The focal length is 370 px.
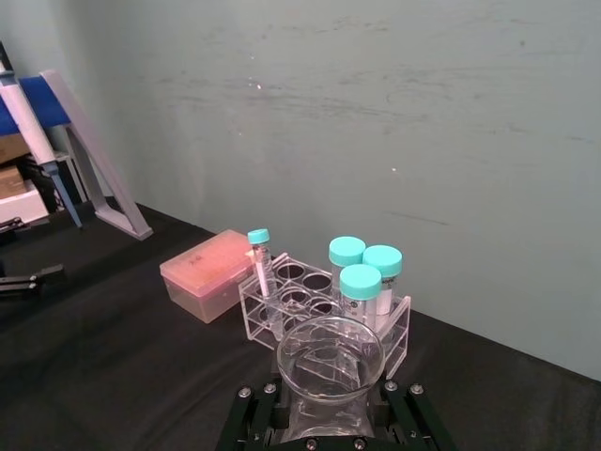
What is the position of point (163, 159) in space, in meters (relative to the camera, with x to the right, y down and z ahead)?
(-0.435, -0.214, 1.180)

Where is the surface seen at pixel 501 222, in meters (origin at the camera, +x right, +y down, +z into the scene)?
(0.336, -0.007, 0.612)

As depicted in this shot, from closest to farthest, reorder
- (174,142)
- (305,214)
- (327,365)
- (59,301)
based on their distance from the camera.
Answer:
(327,365) < (59,301) < (305,214) < (174,142)

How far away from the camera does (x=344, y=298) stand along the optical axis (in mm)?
308

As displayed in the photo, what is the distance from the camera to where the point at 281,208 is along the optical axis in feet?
3.058

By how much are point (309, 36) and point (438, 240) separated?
0.450 meters

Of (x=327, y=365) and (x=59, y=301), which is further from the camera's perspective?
(x=59, y=301)

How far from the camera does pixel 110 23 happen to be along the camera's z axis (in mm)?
1042

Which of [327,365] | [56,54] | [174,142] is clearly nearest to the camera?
[327,365]

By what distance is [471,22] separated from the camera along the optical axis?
20.41 inches

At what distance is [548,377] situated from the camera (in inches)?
13.65

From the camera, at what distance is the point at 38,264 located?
0.590 meters

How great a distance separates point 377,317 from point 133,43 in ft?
3.431

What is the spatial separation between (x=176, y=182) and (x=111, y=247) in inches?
23.86

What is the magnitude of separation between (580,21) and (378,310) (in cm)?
44.4

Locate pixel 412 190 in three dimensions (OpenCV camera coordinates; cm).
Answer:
(21.0, -6.7, 68.7)

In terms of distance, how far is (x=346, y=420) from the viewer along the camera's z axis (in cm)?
13.1

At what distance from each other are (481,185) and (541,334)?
29.3cm

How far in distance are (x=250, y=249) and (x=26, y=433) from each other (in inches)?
11.39

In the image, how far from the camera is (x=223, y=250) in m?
0.489

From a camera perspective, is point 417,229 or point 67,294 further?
point 417,229

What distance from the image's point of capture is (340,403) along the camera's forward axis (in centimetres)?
12.9

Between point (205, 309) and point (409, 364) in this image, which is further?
point (205, 309)
